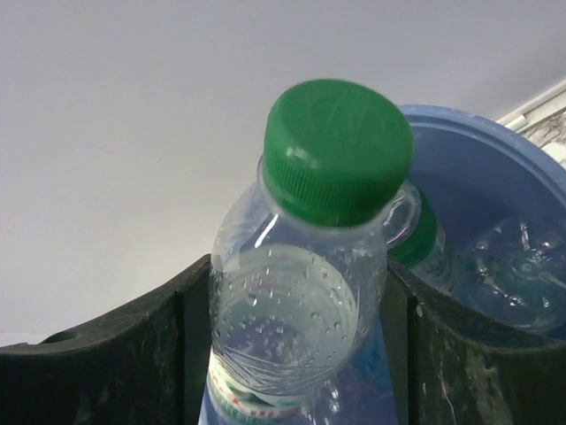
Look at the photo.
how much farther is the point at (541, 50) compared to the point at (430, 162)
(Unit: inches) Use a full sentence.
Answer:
Relative to the point at (430, 162), the point at (541, 50) is further back by 5.5 in.
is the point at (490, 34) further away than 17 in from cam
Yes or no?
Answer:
no
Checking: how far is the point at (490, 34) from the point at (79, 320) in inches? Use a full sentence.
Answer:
The straight-line distance between the point at (490, 34) and the point at (79, 320) is 34.8 in.
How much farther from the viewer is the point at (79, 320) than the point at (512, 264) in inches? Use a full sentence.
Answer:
From the camera, the point at (79, 320) is more distant than the point at (512, 264) by 25.0 in.
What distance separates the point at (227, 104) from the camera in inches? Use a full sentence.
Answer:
From the viewpoint of this photo, the point at (227, 104) is 14.7 in away.
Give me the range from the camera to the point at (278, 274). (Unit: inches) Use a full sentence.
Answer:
From the lens, the point at (278, 274) is about 4.6 in away.
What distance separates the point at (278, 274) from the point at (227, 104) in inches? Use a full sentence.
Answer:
The distance from the point at (278, 274) to the point at (227, 104) is 11.4 in.
